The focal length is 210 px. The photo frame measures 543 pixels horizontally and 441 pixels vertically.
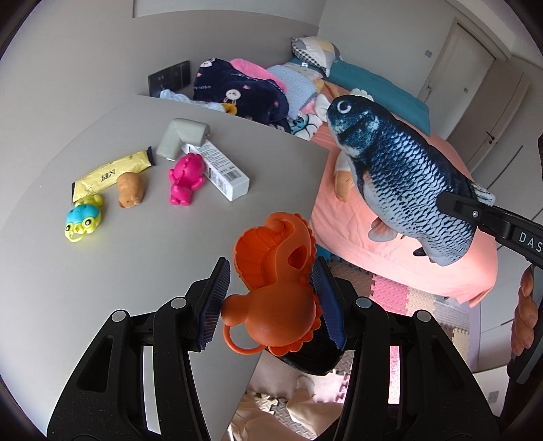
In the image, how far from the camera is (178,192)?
0.21m

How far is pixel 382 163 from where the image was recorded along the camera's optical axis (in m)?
0.14

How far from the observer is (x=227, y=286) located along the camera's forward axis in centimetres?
10.8

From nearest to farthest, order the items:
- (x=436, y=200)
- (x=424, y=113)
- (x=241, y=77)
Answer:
(x=436, y=200) < (x=241, y=77) < (x=424, y=113)

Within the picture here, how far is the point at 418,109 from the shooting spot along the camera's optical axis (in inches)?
54.35

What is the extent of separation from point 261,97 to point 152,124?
302 millimetres

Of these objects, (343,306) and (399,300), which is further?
(399,300)

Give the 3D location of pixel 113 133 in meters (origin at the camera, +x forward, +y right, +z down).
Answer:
(0.291, -0.304, -0.158)

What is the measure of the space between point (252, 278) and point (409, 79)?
3054 millimetres

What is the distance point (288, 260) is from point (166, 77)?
61.9 cm

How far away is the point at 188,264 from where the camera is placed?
0.654 ft

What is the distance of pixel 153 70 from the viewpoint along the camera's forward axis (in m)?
0.39

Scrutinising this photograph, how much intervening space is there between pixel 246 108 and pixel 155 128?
0.27 m

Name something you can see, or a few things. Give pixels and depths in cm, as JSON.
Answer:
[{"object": "plush fish", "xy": [404, 176], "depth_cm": 13.8}, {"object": "white box", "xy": [222, 171], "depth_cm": 24.4}, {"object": "navy blanket", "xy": [237, 92], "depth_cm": 49.4}, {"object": "small brown toy", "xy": [130, 190], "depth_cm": 20.5}, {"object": "yellow packet", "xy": [108, 173], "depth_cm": 22.2}, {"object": "grey table", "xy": [101, 271], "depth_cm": 16.7}]

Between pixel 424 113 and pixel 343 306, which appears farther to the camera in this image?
pixel 424 113

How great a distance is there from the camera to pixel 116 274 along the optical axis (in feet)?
0.56

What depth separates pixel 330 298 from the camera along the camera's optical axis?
0.08 meters

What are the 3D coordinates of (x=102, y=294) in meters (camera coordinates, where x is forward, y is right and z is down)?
(0.154, -0.179, 0.083)
